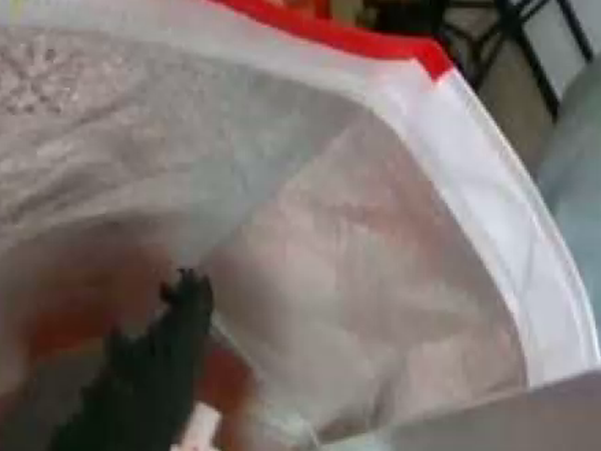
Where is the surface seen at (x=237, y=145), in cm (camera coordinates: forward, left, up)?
(25.4, 2.1, 2.1)

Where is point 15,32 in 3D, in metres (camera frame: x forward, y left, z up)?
(0.169, 0.063, 0.032)

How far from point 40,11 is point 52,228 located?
0.342 feet

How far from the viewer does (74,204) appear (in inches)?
10.03

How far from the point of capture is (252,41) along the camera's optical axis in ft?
0.63

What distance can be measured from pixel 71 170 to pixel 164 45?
6.4 centimetres

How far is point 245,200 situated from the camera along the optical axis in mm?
290

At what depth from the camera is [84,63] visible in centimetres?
19.0

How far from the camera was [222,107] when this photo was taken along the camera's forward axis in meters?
0.23

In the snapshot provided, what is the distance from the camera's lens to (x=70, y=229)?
0.27m

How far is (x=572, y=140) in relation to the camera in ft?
2.71

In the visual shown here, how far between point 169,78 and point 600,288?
69.0cm

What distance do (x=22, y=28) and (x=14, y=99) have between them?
2.6cm

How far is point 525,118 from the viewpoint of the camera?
2474 mm

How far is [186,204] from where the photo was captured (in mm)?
283

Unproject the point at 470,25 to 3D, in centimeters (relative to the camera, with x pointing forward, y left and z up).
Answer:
(222.4, -57.5, 50.7)
